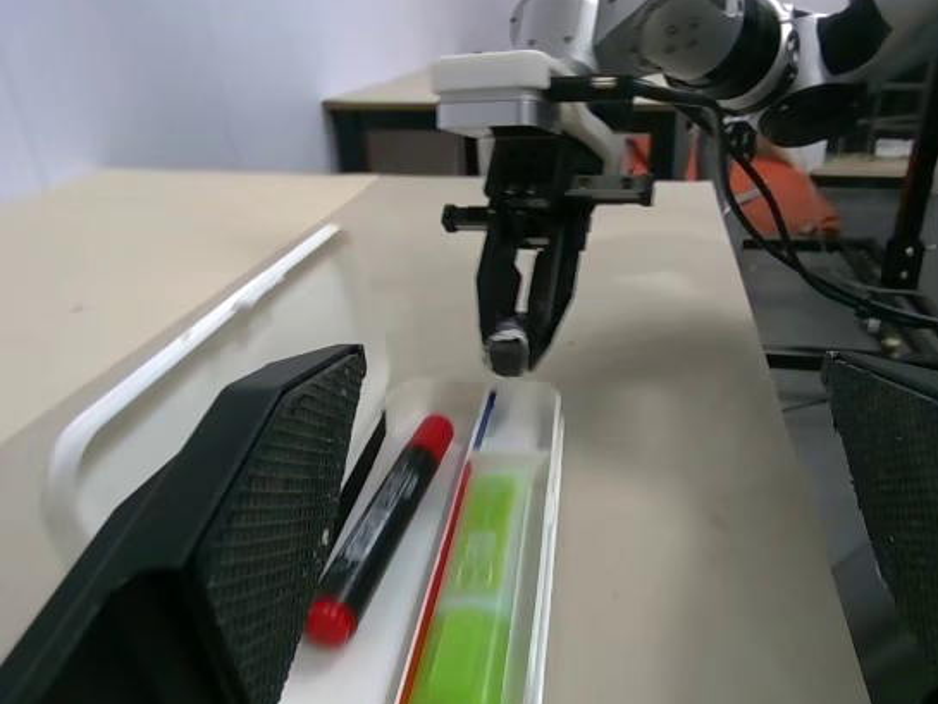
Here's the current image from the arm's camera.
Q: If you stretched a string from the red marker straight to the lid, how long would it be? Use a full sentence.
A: The distance from the red marker to the lid is 4.4 inches.
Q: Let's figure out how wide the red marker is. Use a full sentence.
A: A gripper closing on the red marker needs an opening of about 0.7 inches.
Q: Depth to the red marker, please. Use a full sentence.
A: The distance from the camera to the red marker is 10.4 inches.
